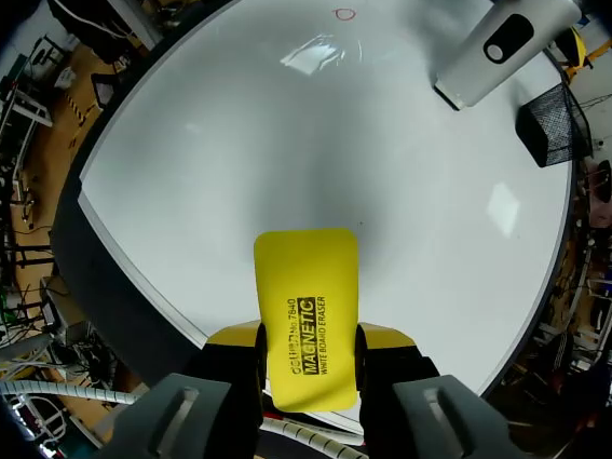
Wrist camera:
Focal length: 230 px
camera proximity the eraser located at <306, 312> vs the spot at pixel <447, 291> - the eraser located at <306, 312>
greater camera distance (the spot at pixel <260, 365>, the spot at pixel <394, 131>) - the spot at pixel <394, 131>
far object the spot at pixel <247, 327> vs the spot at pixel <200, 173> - the spot at pixel <200, 173>
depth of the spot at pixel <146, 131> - 18.0 cm
